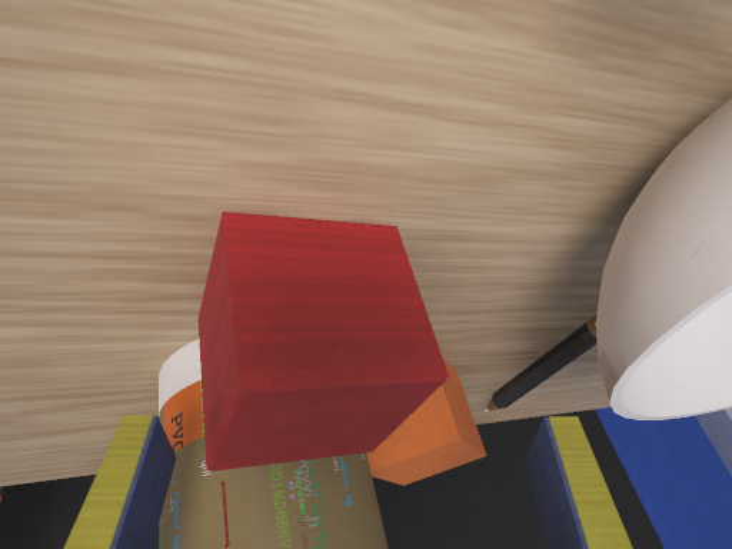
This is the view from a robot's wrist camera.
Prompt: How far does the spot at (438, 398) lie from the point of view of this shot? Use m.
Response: approx. 0.205 m

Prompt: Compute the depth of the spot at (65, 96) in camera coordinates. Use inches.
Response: approx. 3.7 in

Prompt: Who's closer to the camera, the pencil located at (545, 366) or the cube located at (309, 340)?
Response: the cube

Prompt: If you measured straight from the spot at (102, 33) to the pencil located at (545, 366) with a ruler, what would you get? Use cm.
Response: approx. 22.7 cm

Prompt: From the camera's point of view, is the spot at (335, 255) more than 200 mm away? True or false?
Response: false

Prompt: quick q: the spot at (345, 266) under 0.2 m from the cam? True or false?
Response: true

